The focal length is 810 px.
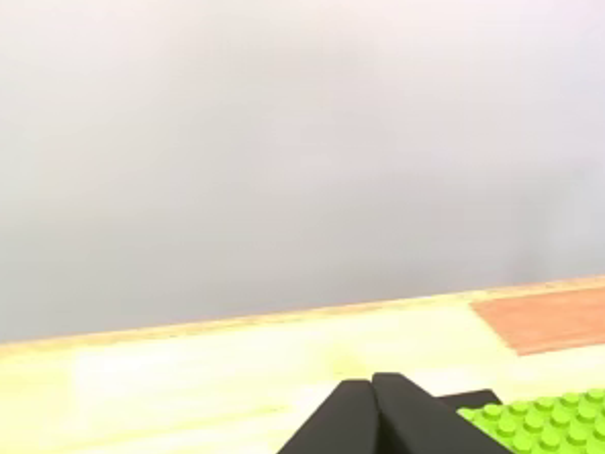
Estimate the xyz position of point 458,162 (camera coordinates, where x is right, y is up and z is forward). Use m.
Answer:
(0.218, 0.089, 1.131)

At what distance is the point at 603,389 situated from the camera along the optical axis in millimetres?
460

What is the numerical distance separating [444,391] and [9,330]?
744mm

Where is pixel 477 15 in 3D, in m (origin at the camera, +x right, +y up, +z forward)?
(0.227, 0.275, 1.061)

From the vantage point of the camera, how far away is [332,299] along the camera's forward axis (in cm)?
115.4

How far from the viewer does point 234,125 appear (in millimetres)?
1026

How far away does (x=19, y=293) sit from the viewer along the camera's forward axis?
1.024m

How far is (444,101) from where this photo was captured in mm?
1092

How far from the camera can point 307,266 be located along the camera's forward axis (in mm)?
1127

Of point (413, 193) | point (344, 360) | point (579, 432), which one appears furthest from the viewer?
point (413, 193)

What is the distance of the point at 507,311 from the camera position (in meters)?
0.548

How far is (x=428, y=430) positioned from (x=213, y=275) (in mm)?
1016

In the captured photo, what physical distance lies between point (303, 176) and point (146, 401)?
2.174 ft

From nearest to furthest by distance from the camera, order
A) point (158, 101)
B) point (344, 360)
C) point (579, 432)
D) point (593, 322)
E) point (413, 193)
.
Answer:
point (579, 432)
point (344, 360)
point (593, 322)
point (158, 101)
point (413, 193)

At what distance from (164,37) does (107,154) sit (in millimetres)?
158

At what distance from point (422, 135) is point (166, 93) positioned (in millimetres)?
349

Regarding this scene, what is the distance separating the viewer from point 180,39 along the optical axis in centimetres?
97.3

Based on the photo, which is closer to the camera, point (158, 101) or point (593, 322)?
point (593, 322)

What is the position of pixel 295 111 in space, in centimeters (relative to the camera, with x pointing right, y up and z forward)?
(-0.9, 14.7, 104.2)

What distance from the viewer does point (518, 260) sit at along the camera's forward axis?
121.7cm

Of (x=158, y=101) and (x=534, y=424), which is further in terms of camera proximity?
(x=158, y=101)

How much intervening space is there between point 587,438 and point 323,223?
2.363 feet

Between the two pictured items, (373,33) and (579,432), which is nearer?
(579,432)
